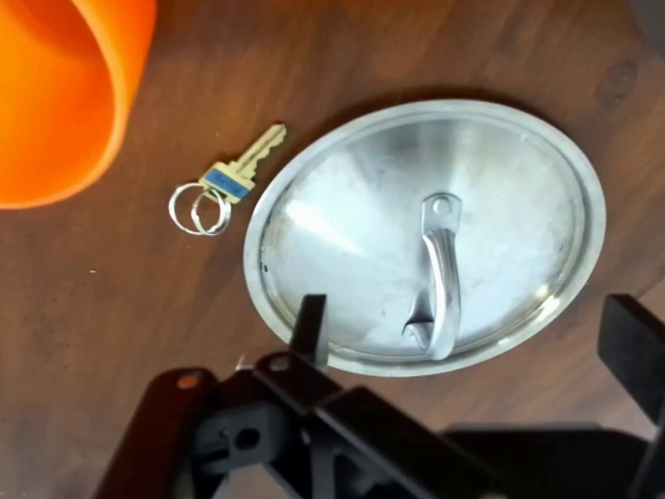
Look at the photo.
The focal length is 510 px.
[request] Who's closer to the camera, the silver lid at (361, 235) or the orange cup at (28, 104)?
[reply] orange cup
[request] Say whether the spot at (56, 131) is located less than 100 millimeters from the camera that shot this. Return a boolean.
[reply] False
[request] Tell me the distance from the camera to the spot at (553, 48). [mm] Just the number.
[reply] 205
[request] How far into the scene is the spot at (571, 217), counting from the camera (mm)? Just the number.
[reply] 258
